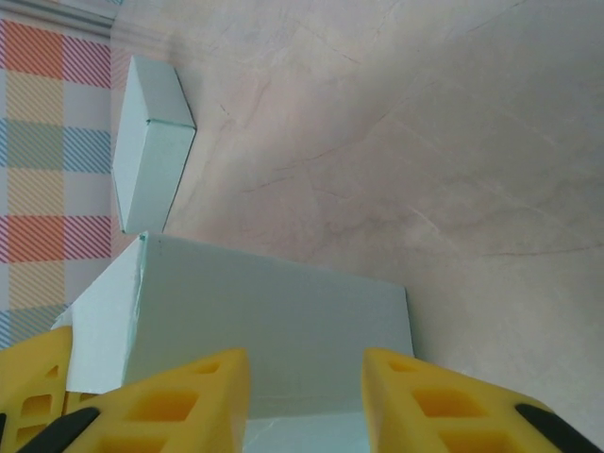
depth of the spot at [602, 335]: 9.6 cm
the box wall at [274, 311] z distance from camera: 11.2 cm
distance from camera to the spot at [581, 37]: 9.9 cm
the spot at [562, 369] depth: 10.3 cm
the spot at [233, 50] minus the spot at [275, 109] depth: 4.5 cm
